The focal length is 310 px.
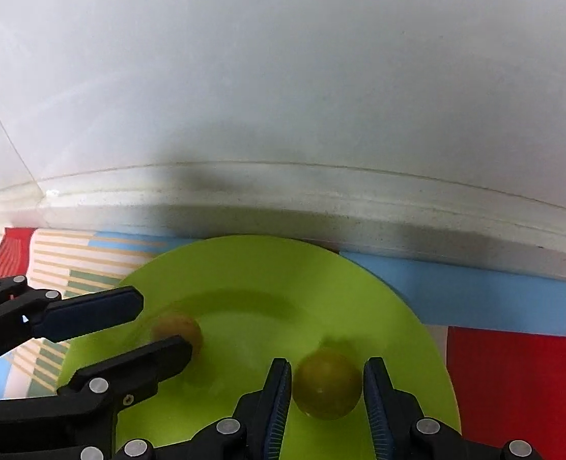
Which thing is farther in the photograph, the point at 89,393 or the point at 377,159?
the point at 377,159

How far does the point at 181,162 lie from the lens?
0.584 ft

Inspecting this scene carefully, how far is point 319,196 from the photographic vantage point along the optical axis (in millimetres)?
163

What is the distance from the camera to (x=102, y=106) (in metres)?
0.154

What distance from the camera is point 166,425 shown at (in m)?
0.130

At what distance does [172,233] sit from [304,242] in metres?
0.090

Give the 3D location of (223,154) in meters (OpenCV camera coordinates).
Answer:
(-0.033, -0.042, 0.167)

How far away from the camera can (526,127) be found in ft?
0.341

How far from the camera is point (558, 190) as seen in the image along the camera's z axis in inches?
4.62

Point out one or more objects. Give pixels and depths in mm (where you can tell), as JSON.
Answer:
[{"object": "yellow-green round fruit", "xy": [327, 383], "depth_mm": 100}, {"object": "striped mat", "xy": [551, 366], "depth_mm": 115}, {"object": "brownish fruit", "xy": [177, 329]}]

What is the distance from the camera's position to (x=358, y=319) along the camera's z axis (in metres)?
0.143

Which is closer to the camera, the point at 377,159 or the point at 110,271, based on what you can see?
the point at 377,159

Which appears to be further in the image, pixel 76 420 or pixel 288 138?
pixel 288 138

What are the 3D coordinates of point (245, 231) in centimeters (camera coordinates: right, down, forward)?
(-2.2, 0.0, 18.5)

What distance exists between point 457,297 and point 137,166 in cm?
21.1

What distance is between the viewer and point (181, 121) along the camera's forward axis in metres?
0.155

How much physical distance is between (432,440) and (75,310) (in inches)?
5.62

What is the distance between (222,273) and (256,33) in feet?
0.405
